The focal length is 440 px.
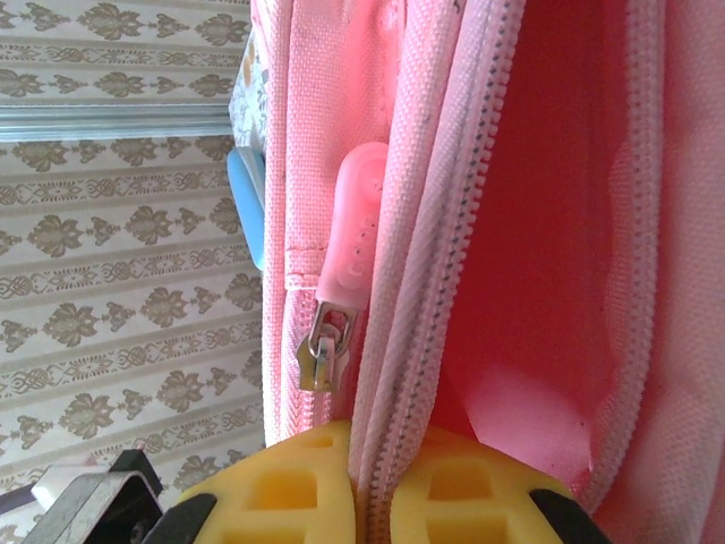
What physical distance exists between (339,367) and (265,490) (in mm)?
25

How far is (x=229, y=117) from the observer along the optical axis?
2.647 feet

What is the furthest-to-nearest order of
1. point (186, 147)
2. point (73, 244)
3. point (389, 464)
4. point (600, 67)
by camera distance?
point (186, 147) → point (73, 244) → point (600, 67) → point (389, 464)

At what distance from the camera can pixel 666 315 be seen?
0.08 meters

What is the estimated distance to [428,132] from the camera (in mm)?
64

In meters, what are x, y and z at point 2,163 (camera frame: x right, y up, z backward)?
(-0.557, 0.165, -0.670)

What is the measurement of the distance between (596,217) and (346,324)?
0.06m

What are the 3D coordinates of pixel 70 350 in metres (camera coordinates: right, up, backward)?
(-0.452, -0.121, -0.671)

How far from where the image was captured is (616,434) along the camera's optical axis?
0.09m

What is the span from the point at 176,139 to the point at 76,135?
5.99 inches

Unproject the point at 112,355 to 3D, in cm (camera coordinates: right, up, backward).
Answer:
(-40.0, -13.2, -69.3)

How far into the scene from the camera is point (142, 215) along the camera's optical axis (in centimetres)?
74.4

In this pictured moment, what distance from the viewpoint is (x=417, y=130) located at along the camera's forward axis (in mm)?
64

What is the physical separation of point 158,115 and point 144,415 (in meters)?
0.50

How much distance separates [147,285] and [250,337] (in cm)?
19.2

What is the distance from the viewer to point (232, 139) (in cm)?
83.1

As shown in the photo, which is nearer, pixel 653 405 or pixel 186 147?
pixel 653 405

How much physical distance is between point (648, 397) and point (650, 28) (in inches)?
2.63

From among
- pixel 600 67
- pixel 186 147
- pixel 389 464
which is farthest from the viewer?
pixel 186 147

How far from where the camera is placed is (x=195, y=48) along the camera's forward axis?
63.0 centimetres

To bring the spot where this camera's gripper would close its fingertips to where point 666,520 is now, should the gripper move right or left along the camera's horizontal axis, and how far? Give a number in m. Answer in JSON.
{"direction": "right", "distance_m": 0.052}

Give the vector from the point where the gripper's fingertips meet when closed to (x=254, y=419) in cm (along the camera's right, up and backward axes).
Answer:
(-19.5, -22.2, -67.3)

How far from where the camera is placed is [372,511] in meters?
0.07

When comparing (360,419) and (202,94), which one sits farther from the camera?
(202,94)

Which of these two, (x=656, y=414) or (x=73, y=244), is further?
(x=73, y=244)

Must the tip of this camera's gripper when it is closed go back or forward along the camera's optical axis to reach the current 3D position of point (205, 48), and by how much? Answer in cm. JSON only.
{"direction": "forward", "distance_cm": 54.2}

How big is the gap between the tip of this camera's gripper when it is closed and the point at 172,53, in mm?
699
